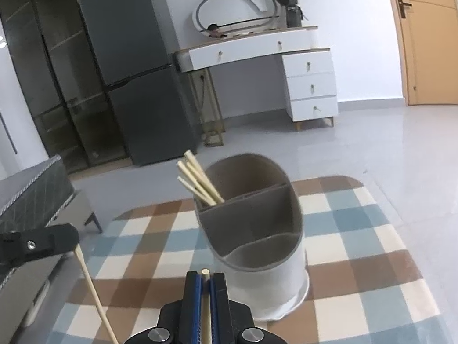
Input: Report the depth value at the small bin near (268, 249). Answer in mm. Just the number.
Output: 272
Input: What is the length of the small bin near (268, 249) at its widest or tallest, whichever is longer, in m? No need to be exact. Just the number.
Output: 0.19
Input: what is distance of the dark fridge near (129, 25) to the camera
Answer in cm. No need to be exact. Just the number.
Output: 134
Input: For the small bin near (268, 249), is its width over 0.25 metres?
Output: No.
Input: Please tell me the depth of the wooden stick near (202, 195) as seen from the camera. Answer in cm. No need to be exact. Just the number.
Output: 29
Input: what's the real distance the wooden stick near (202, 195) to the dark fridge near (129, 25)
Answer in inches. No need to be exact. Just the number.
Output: 63
